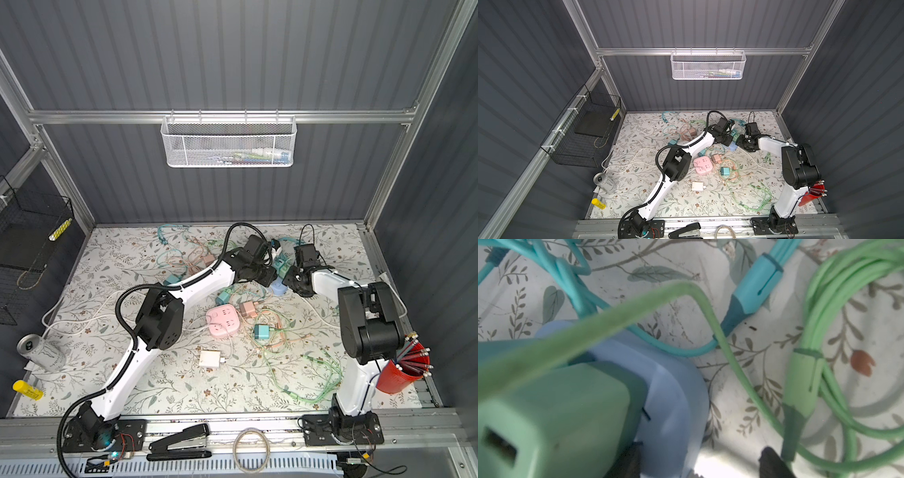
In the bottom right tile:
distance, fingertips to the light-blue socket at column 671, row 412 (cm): 2.3
